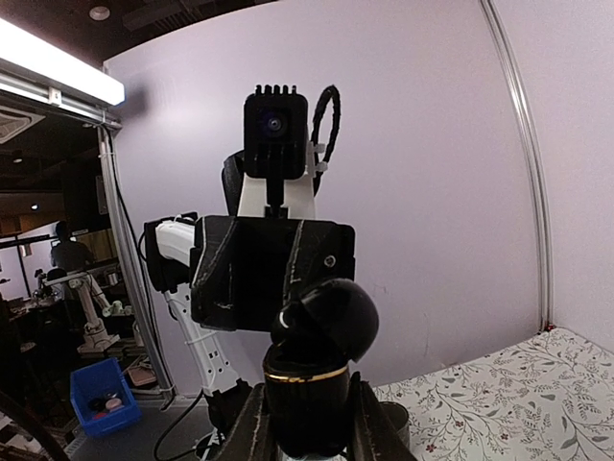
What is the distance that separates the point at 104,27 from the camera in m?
2.059

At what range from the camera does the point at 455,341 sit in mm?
727

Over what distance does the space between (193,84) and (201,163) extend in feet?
0.634

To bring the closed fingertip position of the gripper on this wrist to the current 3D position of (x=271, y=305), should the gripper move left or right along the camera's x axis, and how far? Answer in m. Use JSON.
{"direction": "left", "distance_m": 0.023}

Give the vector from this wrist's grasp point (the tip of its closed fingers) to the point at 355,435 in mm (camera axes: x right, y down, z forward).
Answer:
(11, 0, -22)

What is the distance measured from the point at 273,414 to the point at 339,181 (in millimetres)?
646

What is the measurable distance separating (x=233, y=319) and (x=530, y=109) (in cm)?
83.1

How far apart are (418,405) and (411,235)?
366 mm

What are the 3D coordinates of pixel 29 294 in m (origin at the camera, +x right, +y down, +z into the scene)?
(-3.610, 0.846, 3.100)

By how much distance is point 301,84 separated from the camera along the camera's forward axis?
68.0 cm

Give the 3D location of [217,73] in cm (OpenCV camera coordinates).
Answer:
(-21.1, -35.9, 68.0)

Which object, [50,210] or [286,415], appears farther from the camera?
[50,210]

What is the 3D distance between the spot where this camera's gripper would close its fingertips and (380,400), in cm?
62.2

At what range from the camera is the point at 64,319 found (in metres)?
2.936

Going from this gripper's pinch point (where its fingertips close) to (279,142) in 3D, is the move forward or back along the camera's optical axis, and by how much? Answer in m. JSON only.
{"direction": "forward", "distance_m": 0.084}

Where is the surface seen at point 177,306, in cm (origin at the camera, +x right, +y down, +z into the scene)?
(-21.7, 12.9, 50.2)

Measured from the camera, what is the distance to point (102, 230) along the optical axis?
819 millimetres

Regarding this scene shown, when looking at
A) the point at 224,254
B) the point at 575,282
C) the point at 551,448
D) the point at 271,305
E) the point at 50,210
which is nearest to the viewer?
the point at 224,254

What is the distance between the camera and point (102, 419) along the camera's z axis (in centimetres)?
56.1

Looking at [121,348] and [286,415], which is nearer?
[286,415]

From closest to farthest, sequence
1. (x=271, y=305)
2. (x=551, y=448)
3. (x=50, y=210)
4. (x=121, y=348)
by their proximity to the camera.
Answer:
(x=271, y=305) → (x=551, y=448) → (x=121, y=348) → (x=50, y=210)

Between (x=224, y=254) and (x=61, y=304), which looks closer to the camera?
(x=224, y=254)

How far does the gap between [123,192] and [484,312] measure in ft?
3.083

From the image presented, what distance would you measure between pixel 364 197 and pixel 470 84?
391 millimetres

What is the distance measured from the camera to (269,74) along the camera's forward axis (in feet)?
2.228

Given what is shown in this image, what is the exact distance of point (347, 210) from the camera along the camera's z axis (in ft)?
2.310

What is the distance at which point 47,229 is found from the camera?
11.195 feet
